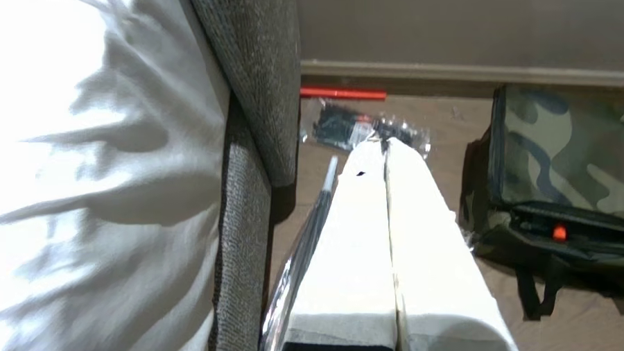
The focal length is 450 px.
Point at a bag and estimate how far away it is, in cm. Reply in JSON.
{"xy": [599, 207], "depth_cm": 59.4}
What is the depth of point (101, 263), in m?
0.214
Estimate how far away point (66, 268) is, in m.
0.191
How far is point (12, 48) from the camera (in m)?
0.198
